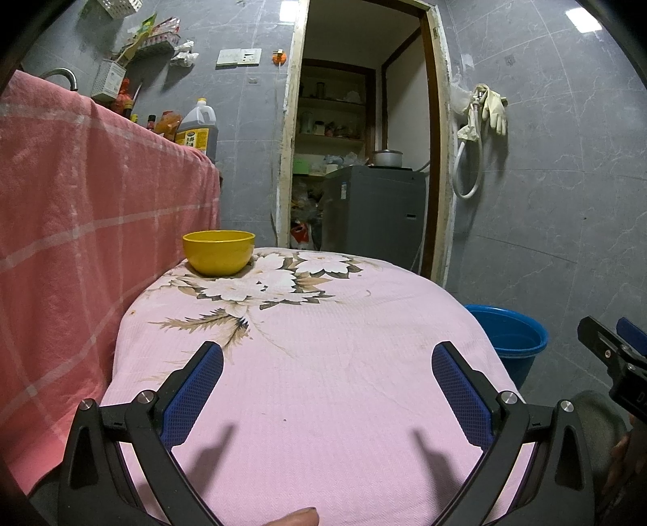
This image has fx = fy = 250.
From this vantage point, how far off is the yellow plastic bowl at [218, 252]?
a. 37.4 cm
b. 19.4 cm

a.

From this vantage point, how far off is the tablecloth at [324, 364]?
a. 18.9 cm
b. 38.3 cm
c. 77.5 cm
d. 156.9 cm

a.

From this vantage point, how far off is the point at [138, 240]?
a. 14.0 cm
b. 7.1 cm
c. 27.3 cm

c.

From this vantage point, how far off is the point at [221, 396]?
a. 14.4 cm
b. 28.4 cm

a.

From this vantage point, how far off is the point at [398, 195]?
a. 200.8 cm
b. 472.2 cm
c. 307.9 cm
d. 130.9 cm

d.

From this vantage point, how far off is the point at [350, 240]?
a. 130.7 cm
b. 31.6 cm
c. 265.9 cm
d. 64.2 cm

a.

